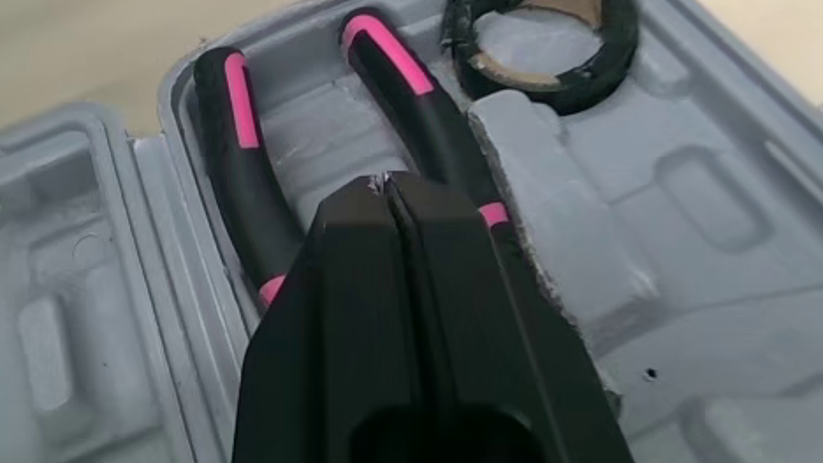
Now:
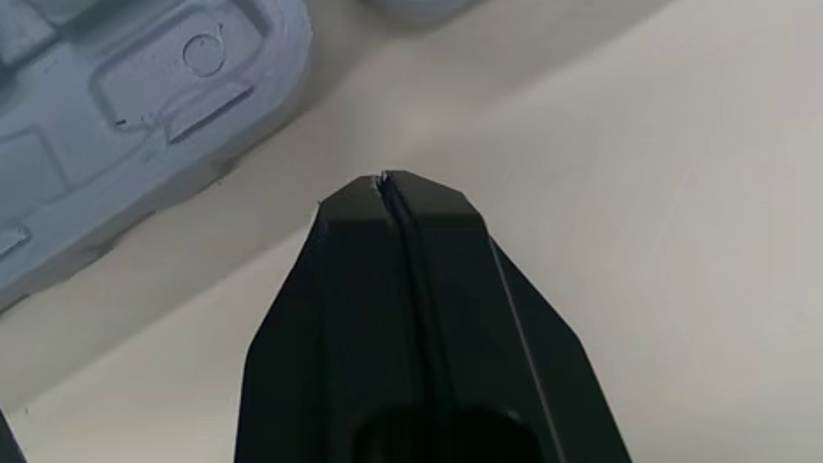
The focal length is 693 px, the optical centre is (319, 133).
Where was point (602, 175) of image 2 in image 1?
out of view
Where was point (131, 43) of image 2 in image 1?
out of view
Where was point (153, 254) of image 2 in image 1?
out of view
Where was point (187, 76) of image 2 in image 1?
out of view
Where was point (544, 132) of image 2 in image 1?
out of view
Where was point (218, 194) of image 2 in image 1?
out of view
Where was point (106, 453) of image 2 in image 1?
out of view
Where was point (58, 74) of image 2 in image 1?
out of view
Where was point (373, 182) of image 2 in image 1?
on the gripper
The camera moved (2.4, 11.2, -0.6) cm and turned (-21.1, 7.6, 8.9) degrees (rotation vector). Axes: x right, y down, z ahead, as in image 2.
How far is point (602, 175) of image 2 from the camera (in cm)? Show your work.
In image 1: out of view, so can't triangulate
Estimated depth: about 12.1 cm
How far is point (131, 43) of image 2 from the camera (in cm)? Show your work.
In image 1: out of view, so can't triangulate
Estimated depth: about 12.3 cm
